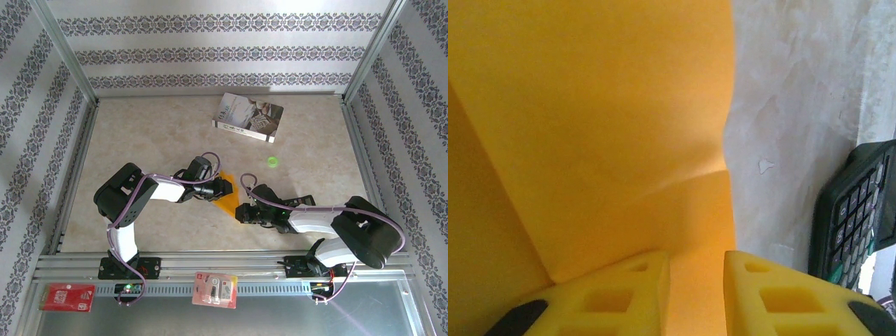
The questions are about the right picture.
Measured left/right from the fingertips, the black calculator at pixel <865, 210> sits 0.134 meters to the right.
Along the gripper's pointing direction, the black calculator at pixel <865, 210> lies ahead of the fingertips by 0.146 meters.
